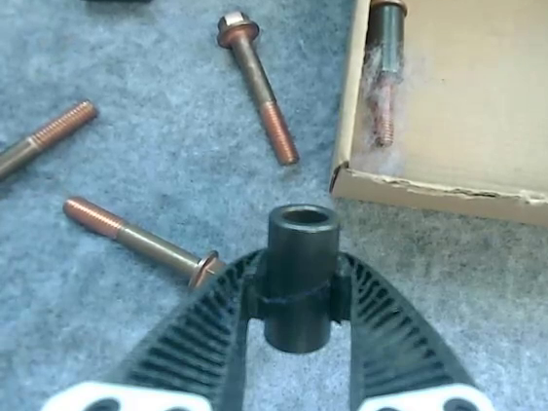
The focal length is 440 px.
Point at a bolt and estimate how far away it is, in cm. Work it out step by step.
Position in the image: (238, 31)
Opposite edges: (227, 13), (296, 149)
Apparent span = sqrt((296 - 227)^2 + (149 - 13)^2) = 153 px
True span: about 7.0 cm
Depth = focal length * true span / apparent span = 440 * 7.0 / 153 = 20.1 cm
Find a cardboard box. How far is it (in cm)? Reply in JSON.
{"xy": [511, 117], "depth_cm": 21.5}
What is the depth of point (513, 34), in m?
0.226
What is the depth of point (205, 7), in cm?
22.0
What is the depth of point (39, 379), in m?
0.175
